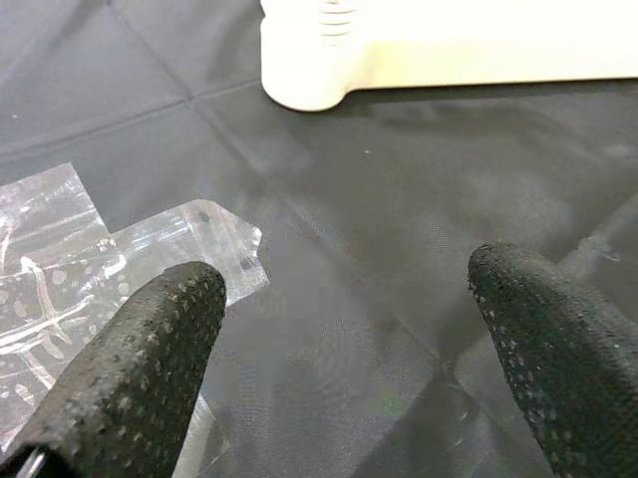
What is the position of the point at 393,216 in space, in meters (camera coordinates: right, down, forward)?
(0.032, -0.010, 0.195)

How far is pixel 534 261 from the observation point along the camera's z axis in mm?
82

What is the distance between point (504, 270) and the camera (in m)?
0.086

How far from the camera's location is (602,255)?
0.659 ft

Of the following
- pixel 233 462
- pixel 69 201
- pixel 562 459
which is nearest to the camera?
pixel 562 459

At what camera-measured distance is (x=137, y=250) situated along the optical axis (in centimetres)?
16.4

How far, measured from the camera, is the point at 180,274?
0.085 meters

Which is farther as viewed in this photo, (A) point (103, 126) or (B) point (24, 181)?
(A) point (103, 126)

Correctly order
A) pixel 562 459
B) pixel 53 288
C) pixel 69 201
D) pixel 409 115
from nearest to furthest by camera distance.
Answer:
pixel 562 459 < pixel 53 288 < pixel 69 201 < pixel 409 115

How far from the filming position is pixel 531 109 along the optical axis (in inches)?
10.27

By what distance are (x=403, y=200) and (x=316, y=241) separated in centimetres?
5.2

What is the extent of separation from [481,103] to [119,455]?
0.264 meters

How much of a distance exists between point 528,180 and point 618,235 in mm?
51

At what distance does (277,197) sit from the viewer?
19.0cm

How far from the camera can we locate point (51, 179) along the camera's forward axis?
17.7 cm

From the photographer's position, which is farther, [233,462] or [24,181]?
[24,181]

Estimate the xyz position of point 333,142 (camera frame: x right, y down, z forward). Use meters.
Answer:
(0.004, -0.051, 0.217)

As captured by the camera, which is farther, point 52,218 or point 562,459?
point 52,218

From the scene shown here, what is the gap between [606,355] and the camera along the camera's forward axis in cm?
6.1

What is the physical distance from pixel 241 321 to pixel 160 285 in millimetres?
78

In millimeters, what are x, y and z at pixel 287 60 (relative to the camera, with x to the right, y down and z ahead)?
(-21, -93, 212)

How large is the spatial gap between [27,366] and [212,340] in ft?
0.273

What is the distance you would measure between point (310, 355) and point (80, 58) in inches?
8.21
